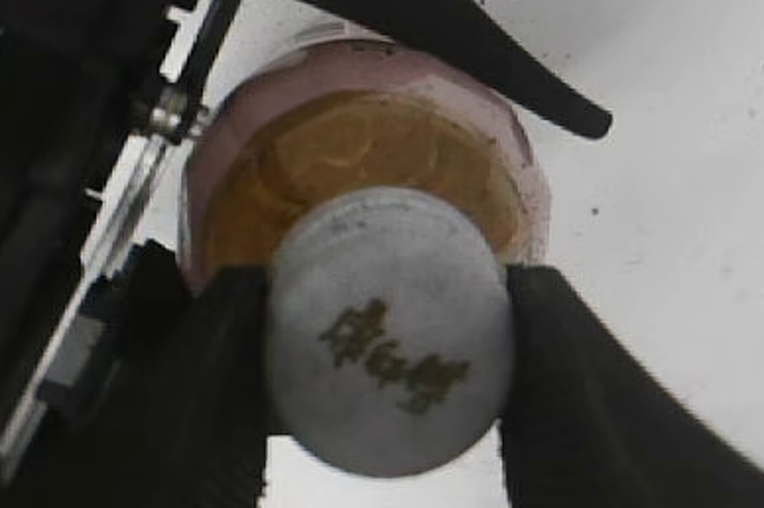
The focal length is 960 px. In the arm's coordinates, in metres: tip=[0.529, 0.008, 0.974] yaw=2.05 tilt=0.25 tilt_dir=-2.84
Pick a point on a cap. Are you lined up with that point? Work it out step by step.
Cap: pixel (390, 357)
Going straight down, the gripper lands at: (391, 343)
Offset right in the picture ≈ -0.001 m
Offset up in the picture ≈ 0.004 m
Picture right, in the arm's axes = (cos(yaw), sin(yaw)) = (cos(2.05), sin(2.05)) = (-0.461, 0.887)
Picture up, in the arm's axes = (-sin(yaw), cos(yaw)) = (-0.887, -0.461)
Move = offset right × picture right + offset up × picture up = -0.001 × (-0.461, 0.887) + 0.004 × (-0.887, -0.461) = (-0.003, -0.003) m
Goal = tip + move = (0.529, 0.008) + (-0.003, -0.003) = (0.526, 0.005) m
Length of the move = √((-0.003)² + (-0.003)²) = 0.004 m
Lined up (within 0.02 m)? 0.004 < 0.02, so yes
